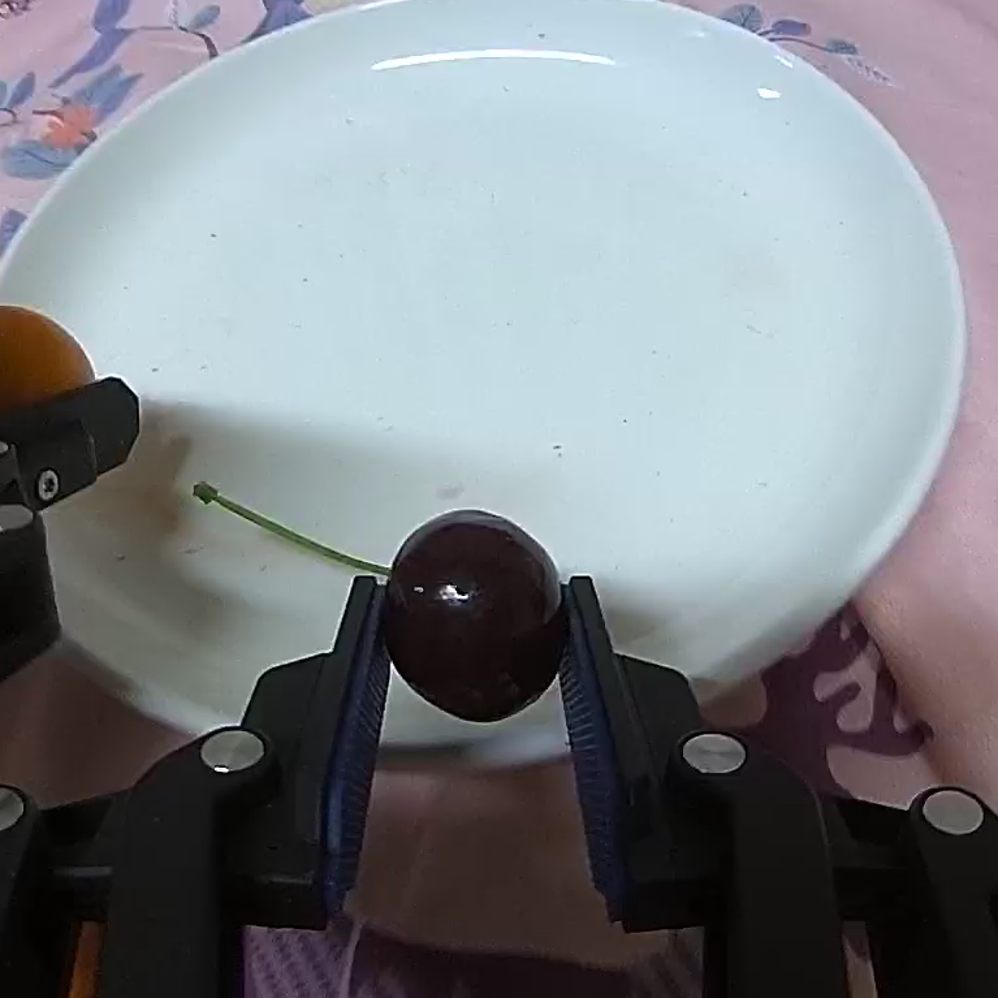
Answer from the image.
Would the dark cherry at (474, 614) go between two walls 4 centimetres apart? Answer yes or no.
=> Yes.
Depth to the dark cherry at (474, 614), please.
=> 10.6 centimetres.
